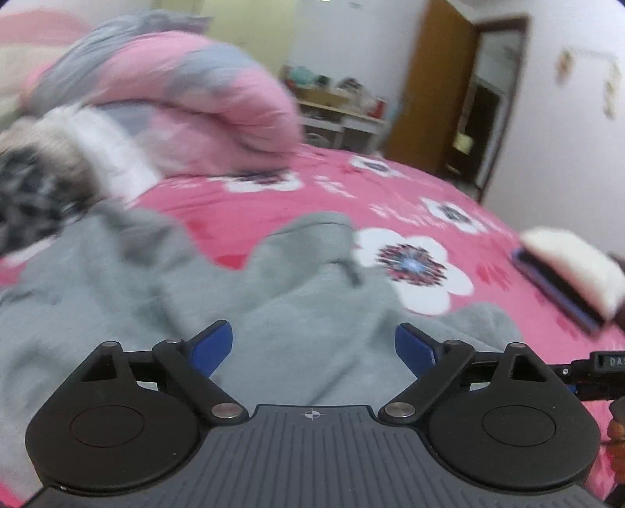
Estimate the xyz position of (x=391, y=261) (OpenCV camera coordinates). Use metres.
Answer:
(0.125, 0.007, 0.465)

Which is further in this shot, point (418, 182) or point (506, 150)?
point (506, 150)

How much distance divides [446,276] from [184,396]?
473 mm

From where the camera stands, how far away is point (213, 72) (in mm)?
494

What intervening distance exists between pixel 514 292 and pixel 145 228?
2.030 ft

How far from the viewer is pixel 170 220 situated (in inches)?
12.49

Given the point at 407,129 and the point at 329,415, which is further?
the point at 407,129

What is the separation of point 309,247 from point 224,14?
1.995 meters

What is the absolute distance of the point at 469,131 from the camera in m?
2.624

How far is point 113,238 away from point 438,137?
259.4cm

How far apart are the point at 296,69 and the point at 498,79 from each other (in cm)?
209.2

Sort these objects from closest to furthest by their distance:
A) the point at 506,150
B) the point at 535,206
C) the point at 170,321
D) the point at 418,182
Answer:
the point at 170,321 → the point at 418,182 → the point at 535,206 → the point at 506,150

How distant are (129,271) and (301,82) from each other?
2053 millimetres

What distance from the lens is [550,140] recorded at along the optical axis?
1.245 m

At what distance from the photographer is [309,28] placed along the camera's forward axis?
5.794ft

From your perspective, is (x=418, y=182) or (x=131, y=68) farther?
(x=418, y=182)

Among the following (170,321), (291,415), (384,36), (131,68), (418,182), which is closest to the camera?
(291,415)

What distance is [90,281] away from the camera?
24.4 centimetres

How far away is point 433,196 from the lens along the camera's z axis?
93.0cm

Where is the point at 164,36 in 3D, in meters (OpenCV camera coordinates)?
(-0.355, -0.524, 0.478)

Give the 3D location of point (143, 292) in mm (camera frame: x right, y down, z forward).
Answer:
(-173, 35, 259)

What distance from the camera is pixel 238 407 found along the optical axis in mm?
62

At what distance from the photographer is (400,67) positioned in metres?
1.986
